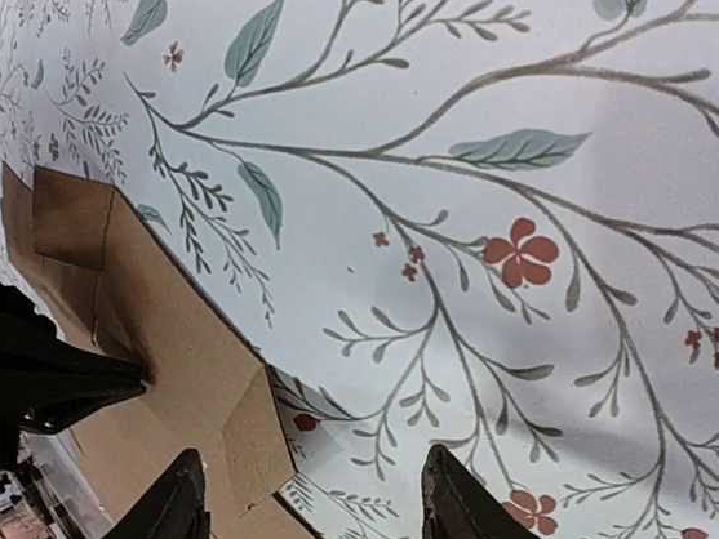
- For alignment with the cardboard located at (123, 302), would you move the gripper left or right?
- Left
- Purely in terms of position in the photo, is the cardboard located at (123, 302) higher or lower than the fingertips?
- Higher
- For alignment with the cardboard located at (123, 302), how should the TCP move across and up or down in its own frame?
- Left 9.2 cm and down 2.5 cm
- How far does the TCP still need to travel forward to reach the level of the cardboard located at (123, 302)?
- Approx. 11.1 cm
